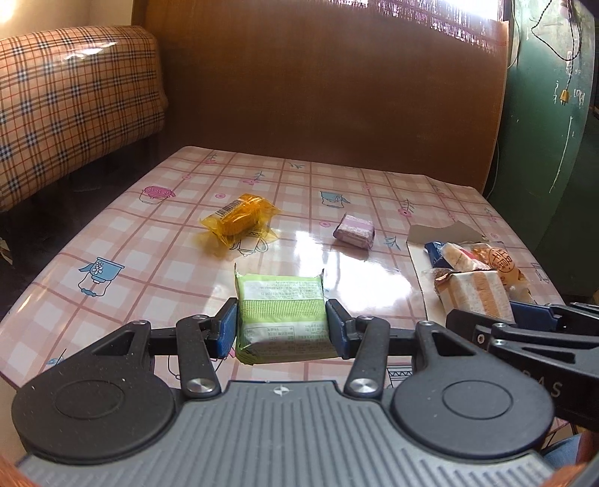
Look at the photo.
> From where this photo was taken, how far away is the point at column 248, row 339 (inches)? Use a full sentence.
The point at column 248, row 339 sits 5 inches from the camera.
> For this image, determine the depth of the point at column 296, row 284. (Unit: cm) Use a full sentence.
Seen from the camera, the point at column 296, row 284 lies at a depth of 14 centimeters.
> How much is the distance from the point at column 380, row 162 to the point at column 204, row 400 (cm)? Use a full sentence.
In the real scene, the point at column 380, row 162 and the point at column 204, row 400 are separated by 119 centimeters, point to point.
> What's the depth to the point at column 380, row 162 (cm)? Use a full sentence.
From the lens, the point at column 380, row 162 is about 111 centimeters away.
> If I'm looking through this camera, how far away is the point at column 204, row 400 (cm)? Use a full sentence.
Relative to the camera, the point at column 204, row 400 sits at a depth of 5 centimeters.
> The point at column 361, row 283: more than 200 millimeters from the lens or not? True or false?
True.
